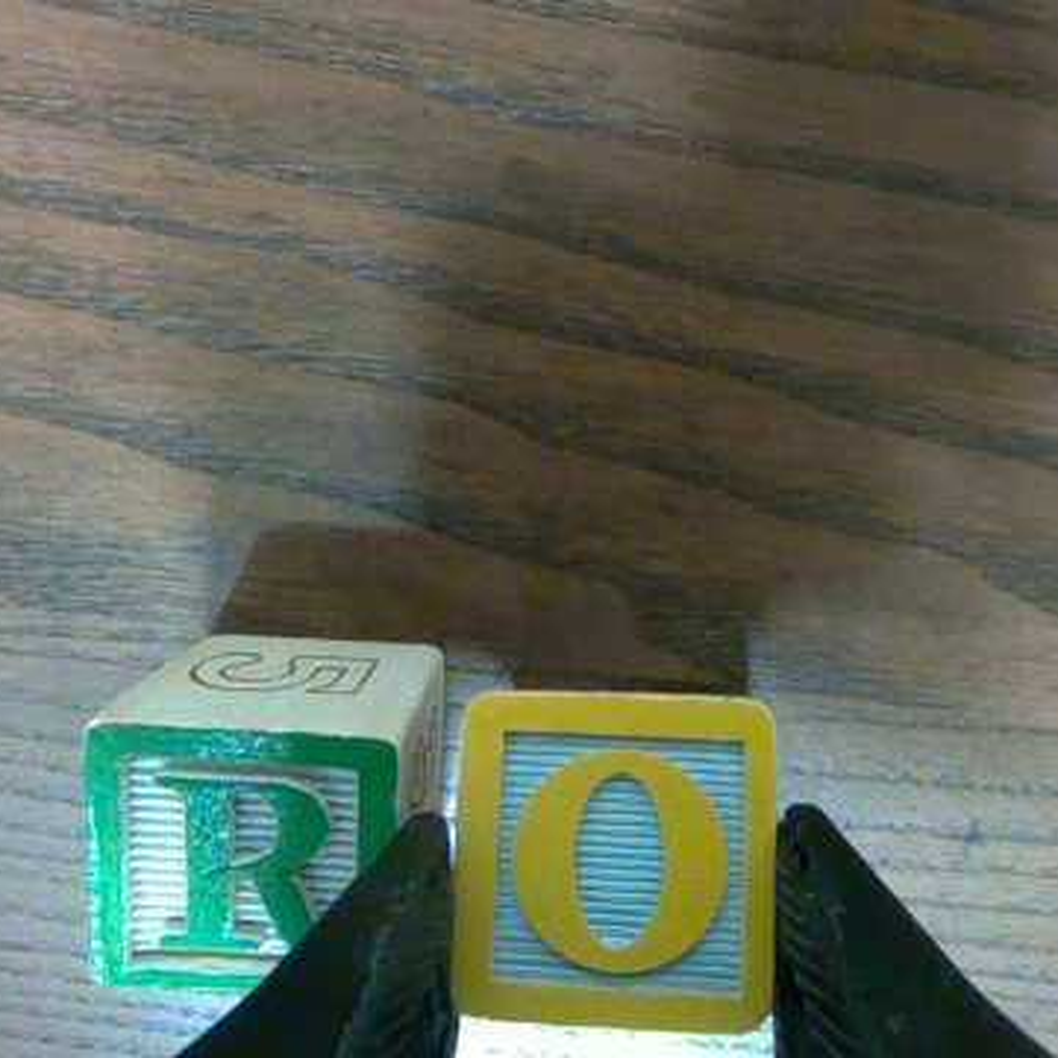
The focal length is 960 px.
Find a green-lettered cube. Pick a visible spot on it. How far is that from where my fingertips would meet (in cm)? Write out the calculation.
Where the fingertips would meet: pixel (585, 867), depth: about 9.5 cm
Green-lettered cube: pixel (265, 753), depth: about 9.0 cm
Ahead = object depth - fingertip depth = 9.0 - 9.5 = -0.5 cm
Right of the fingertips: about -3.0 cm
Down from the fingertips: about -1.3 cm
Distance = sqrt(ahead^2 + right^2 + down^2) = sqrt((-0.5)^2 + (-3.0)^2 + (-1.3)^2) = 3.3 cm
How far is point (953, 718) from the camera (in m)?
0.121
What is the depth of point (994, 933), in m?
0.127
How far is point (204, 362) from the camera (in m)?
0.112
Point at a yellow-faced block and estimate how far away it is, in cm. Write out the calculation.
Position in the image: (618, 783)
Opposite edges: (457, 858), (771, 864)
Apparent size = sqrt((771 - 457)^2 + (864 - 858)^2) = 314 px
True size: about 2.8 cm
Distance = focal length * true size / apparent size = 960 * 2.8 / 314 = 8.6 cm
